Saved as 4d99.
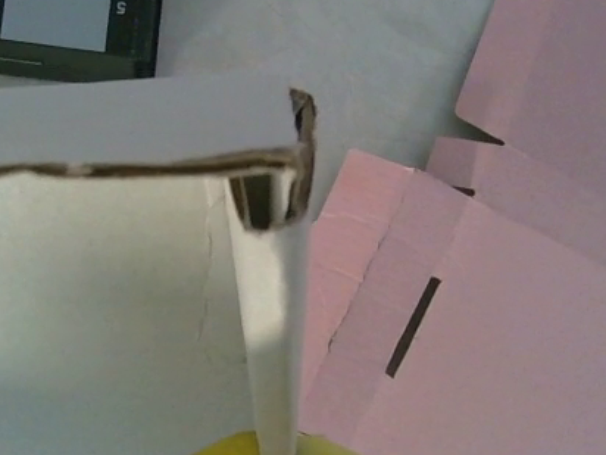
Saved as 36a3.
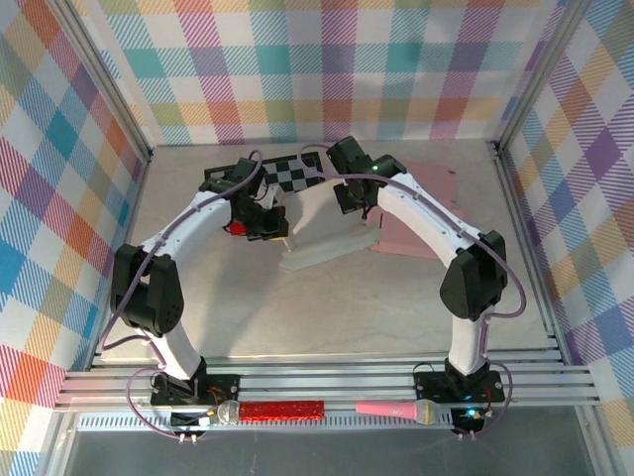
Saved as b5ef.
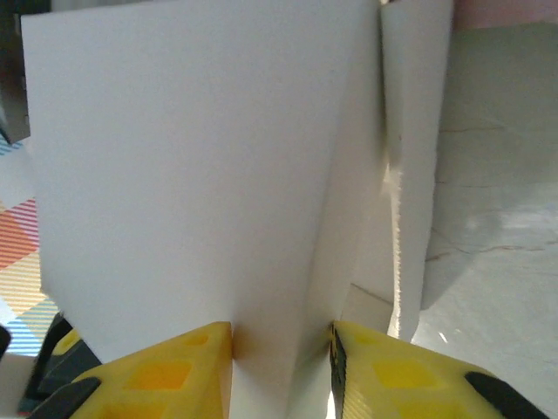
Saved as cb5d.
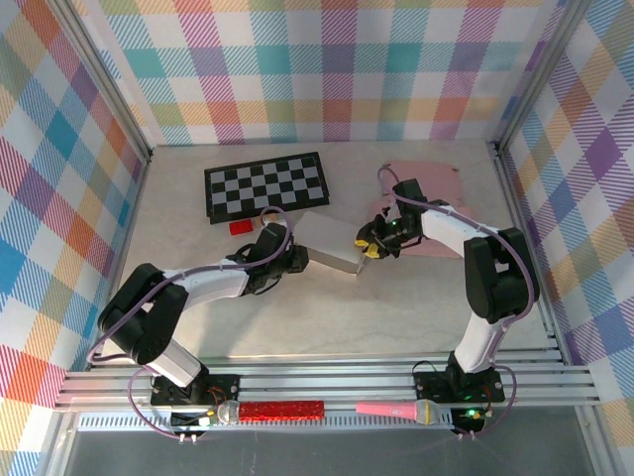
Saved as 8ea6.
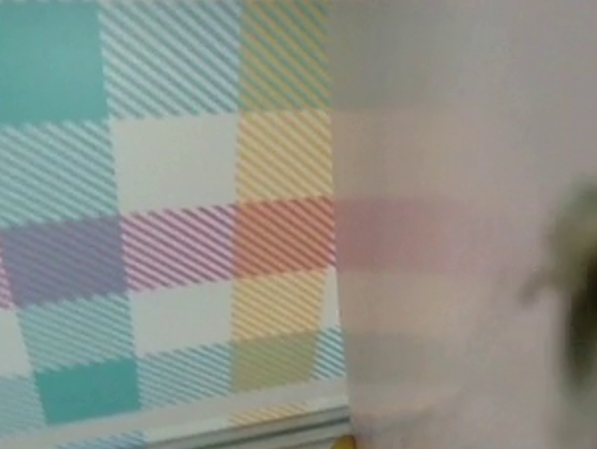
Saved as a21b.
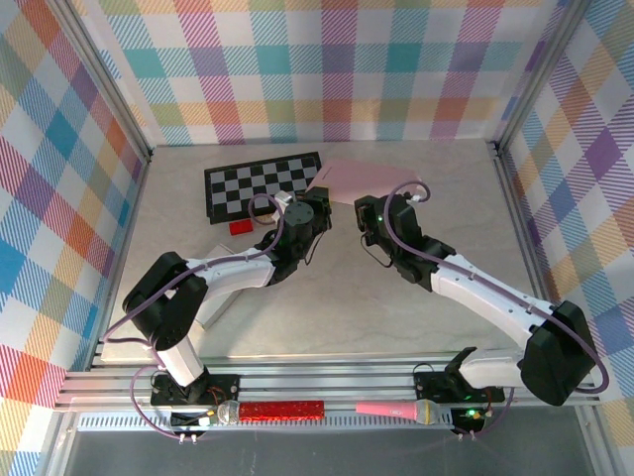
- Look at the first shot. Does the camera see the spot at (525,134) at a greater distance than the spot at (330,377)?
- Yes
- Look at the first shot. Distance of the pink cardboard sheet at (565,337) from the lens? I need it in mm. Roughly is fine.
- 306 millimetres
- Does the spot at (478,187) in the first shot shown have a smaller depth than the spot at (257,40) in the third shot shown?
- No
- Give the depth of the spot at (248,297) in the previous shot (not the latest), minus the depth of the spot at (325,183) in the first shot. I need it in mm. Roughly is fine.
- 427 millimetres
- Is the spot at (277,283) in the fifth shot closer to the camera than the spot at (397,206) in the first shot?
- No
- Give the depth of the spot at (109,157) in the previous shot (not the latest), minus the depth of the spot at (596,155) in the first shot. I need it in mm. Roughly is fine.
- 256 millimetres
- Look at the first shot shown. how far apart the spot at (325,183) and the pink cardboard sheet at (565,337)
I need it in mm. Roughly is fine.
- 149 millimetres
